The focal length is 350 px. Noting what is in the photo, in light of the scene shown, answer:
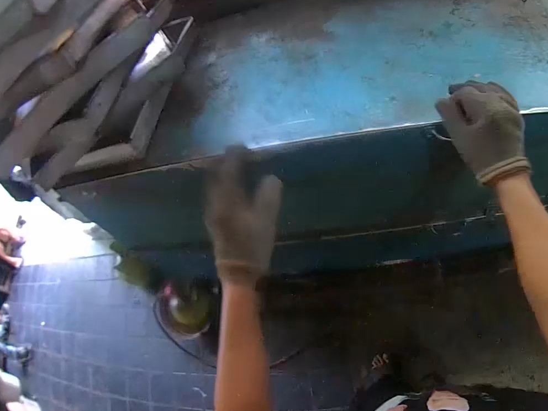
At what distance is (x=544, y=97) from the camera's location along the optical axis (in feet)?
1.40

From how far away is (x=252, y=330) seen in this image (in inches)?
18.95

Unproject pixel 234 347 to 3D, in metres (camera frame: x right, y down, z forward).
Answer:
(-0.068, 0.203, 0.470)

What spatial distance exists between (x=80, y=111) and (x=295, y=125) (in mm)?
424

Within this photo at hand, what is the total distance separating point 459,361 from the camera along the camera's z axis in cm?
117.5

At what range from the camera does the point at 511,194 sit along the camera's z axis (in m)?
0.37

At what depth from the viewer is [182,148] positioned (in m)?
0.65

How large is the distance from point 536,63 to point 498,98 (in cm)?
19.6

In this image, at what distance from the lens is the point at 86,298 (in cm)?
242.1

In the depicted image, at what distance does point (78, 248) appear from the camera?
2.62 metres

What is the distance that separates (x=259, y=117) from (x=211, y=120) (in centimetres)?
11.2

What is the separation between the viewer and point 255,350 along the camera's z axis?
47.8cm

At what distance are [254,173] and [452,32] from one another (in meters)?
0.49

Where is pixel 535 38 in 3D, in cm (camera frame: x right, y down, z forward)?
(50.5, -33.7, 48.1)

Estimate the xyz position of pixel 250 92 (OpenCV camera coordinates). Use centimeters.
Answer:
(-5.4, -22.1, 66.3)

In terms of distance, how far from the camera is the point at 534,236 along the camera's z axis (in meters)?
0.34
